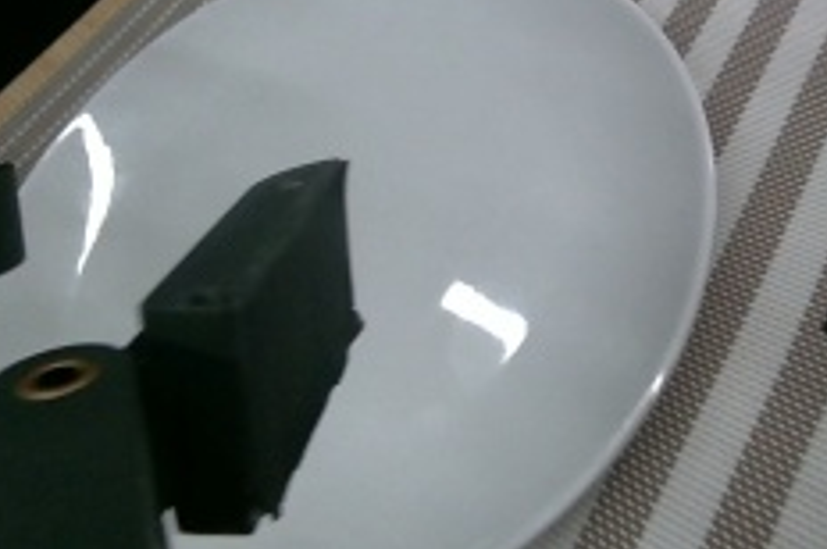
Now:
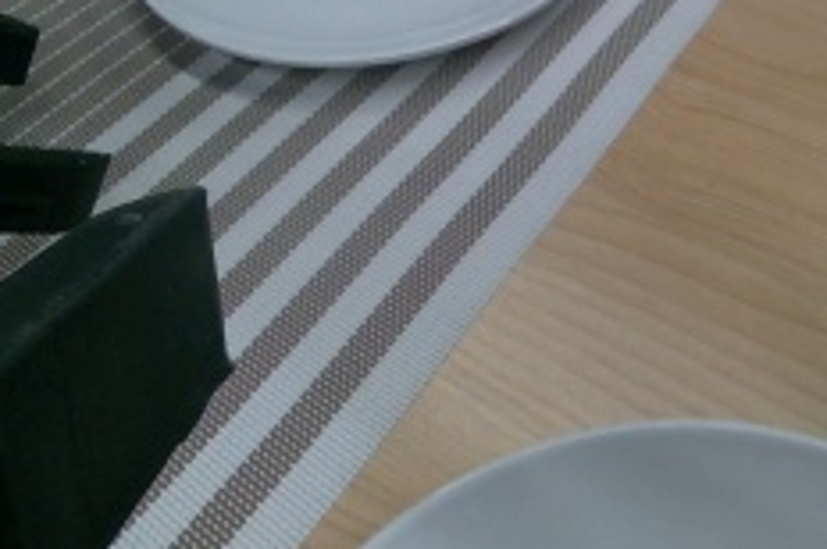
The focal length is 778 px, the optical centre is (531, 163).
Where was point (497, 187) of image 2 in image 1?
out of view
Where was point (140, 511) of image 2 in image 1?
out of view
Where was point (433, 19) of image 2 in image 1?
[429, 439]
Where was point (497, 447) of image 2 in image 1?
out of view
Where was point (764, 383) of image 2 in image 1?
out of view
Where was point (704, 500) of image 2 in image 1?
out of view
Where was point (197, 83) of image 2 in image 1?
out of view
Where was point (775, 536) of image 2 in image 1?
out of view
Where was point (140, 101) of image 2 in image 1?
out of view
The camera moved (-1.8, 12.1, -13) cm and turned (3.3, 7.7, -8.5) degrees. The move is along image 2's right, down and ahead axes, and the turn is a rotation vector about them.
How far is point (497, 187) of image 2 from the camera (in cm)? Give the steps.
Same point in image 1: out of view, so can't triangulate
Depth ≈ 24.7 cm
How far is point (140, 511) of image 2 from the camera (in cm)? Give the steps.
Same point in image 1: out of view, so can't triangulate
Depth ≈ 18.7 cm
